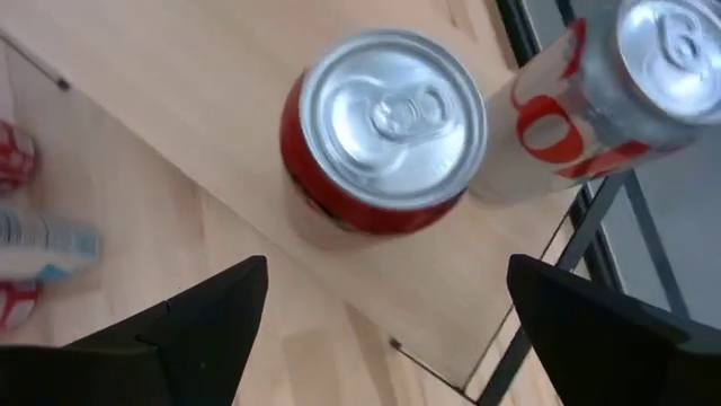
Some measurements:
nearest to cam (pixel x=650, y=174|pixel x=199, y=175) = Pixel x=199, y=175
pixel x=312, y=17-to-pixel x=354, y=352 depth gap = 4 inches
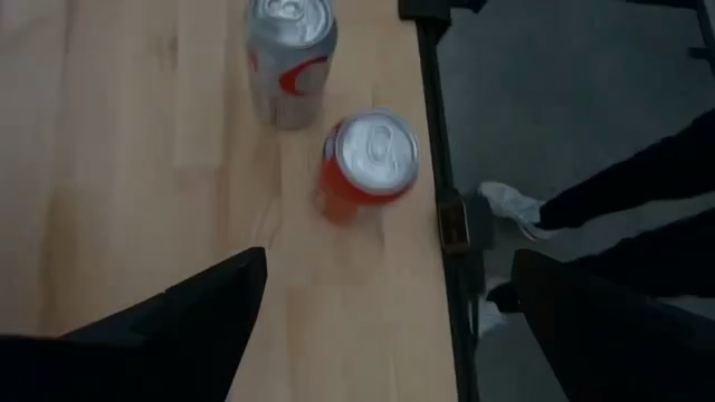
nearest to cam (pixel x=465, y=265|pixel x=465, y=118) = Pixel x=465, y=265
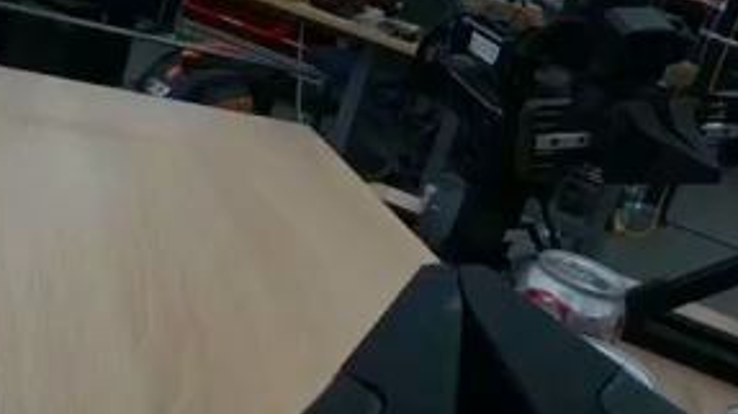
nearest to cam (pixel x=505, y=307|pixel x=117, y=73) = Pixel x=505, y=307
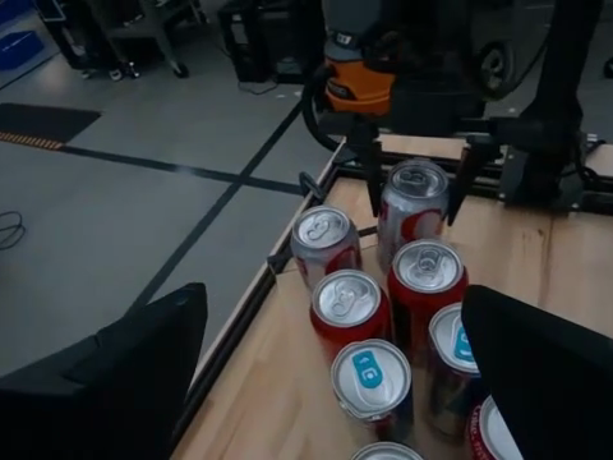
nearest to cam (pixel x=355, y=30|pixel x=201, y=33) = Pixel x=355, y=30
